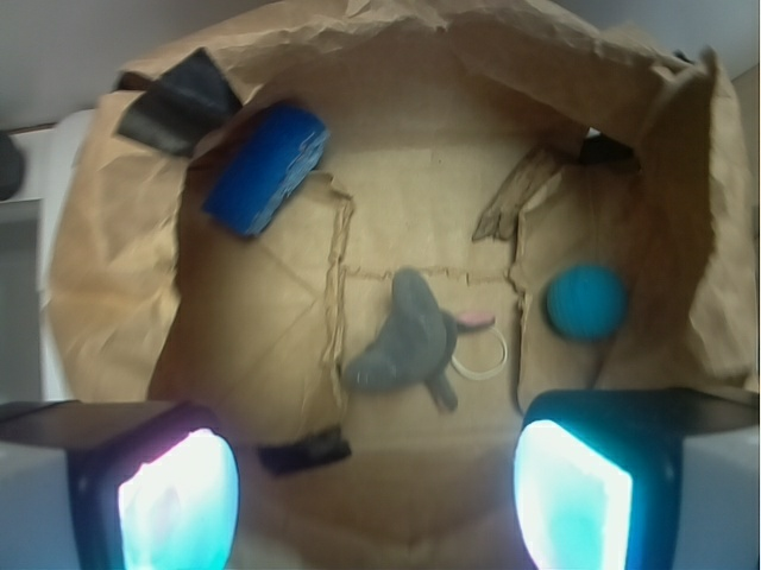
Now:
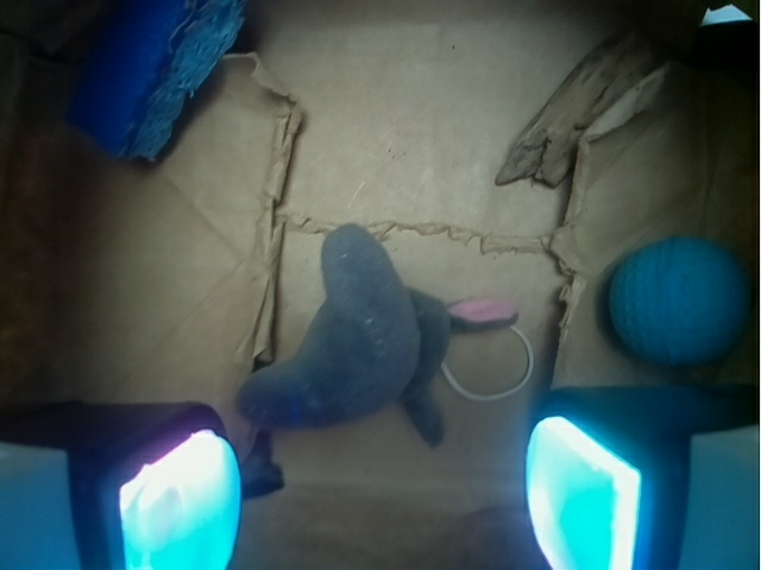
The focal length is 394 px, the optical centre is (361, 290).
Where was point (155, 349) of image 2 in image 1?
[255, 364]
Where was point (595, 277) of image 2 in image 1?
[537, 292]
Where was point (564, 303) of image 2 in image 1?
[521, 310]
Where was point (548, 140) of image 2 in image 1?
[501, 214]
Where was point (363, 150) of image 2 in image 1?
[390, 224]
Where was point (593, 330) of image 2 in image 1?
[540, 325]
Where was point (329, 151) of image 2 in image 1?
[370, 226]
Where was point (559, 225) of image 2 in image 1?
[512, 263]
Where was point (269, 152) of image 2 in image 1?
[332, 228]
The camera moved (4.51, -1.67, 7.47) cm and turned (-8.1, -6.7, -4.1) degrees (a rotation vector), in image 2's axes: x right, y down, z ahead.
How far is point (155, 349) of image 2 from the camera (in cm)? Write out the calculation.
In image 1: (255, 364)
Lens distortion: small
With the camera's turn undone = (255, 364) rotated by (8.1, 6.7, 4.1) degrees = (302, 301)
Shift in x = 302 − 155 = 147 px
Pixels from centre = 302 − 361 = -59 px
Depth = (focal length × move right − pixels from centre × move ahead) / shift = (394 × 4.51 − (-59) × 7.47) / 147 = (1776.94 − (-440.73)) / 147 = 2217.67 / 147 = 15.1 cm
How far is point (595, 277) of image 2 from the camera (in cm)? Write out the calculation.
In image 1: (537, 292)
Lens distortion: small
With the camera's turn undone = (537, 292) rotated by (8.1, 6.7, 4.1) degrees = (599, 250)
Shift in y = 250 − 277 = -27 px
Pixels from centre = 250 − 290 = -40 px
Depth = (focal length × move down − pixels from centre × move ahead) / shift = (394 × (-1.67) − (-40) × 7.47) / (-27) = (-657.98 − (-298.8)) / (-27) = -359.18 / (-27) = 13.3 cm
